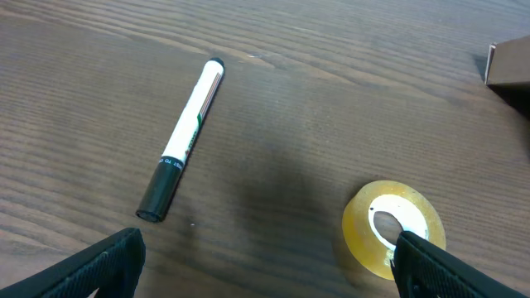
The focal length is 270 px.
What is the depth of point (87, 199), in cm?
16.4
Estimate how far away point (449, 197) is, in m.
0.190
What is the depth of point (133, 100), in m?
0.210
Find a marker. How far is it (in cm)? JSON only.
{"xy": [151, 211], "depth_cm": 15.4}
